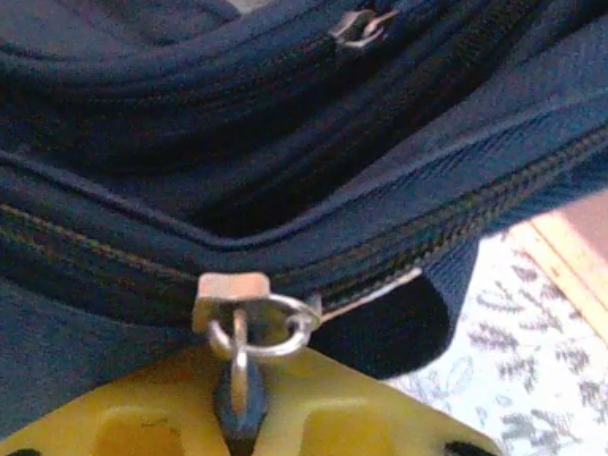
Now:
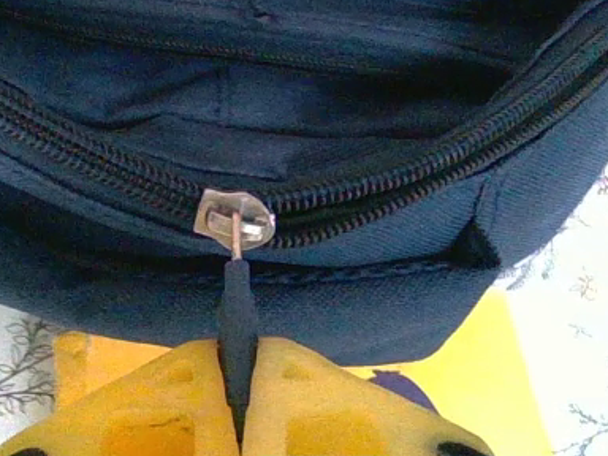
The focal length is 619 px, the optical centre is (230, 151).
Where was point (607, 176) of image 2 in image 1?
[587, 381]
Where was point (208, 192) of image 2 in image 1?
moved
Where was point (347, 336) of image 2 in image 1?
out of view
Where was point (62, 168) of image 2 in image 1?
moved
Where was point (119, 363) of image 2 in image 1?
out of view
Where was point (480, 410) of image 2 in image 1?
out of view
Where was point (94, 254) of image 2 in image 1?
out of view
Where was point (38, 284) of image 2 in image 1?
out of view
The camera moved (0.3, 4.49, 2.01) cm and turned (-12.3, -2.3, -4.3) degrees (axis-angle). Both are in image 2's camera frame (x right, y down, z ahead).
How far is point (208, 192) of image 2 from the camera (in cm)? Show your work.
Match in image 1: it moved, so can't triangulate
Depth by eye ≈ 10.9 cm
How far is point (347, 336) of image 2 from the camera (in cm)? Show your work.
Match in image 1: out of view, so can't triangulate
Depth by eye ≈ 13.5 cm
